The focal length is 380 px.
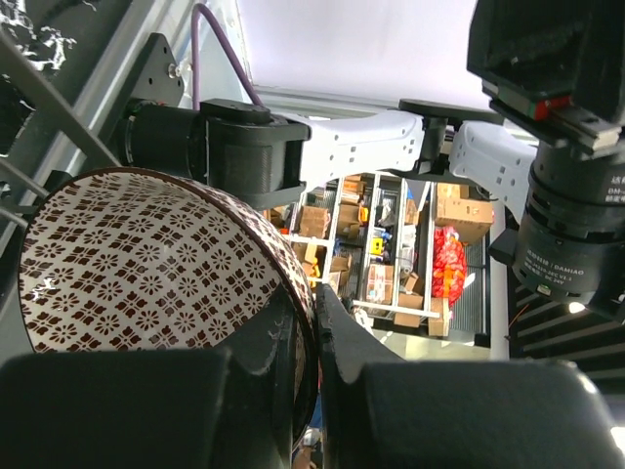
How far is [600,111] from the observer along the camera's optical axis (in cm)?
12.5

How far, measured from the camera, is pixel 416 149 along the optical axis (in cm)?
43.8

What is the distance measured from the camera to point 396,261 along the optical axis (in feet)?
12.299

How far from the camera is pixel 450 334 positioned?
377.8 centimetres

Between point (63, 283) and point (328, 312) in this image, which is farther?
point (63, 283)

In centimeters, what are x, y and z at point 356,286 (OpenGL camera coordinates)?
(43.3, -49.0, -384.2)

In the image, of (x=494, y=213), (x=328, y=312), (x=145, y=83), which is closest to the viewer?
(x=328, y=312)

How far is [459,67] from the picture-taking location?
59.5 cm

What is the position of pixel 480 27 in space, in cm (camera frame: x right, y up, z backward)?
(7.8, 9.9, -17.7)

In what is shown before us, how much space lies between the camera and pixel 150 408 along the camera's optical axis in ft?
0.100

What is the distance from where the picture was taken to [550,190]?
193mm

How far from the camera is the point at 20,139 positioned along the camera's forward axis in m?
0.249

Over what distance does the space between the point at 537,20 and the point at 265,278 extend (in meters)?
0.167

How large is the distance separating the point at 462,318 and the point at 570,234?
398.0 centimetres

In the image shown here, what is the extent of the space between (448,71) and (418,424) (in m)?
0.668

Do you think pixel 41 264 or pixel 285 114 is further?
pixel 285 114

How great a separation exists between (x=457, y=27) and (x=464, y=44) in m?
0.031
